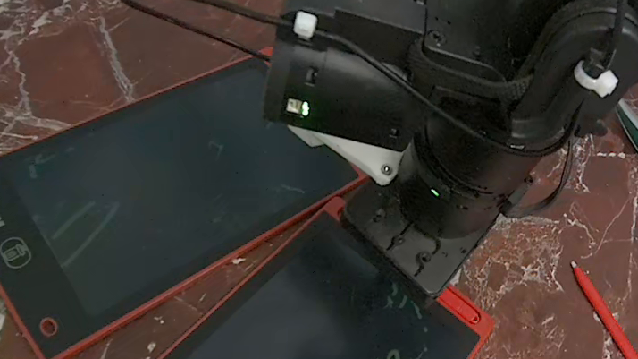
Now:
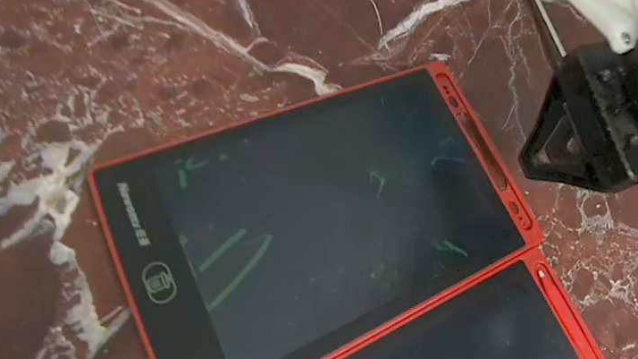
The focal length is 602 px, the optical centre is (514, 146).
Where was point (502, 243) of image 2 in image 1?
hidden
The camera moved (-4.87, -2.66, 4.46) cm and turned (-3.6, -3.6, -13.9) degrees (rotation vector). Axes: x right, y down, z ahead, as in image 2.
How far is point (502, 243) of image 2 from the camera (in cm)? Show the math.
Match in image 1: hidden, so can't triangulate
Depth by eye ≈ 38.7 cm
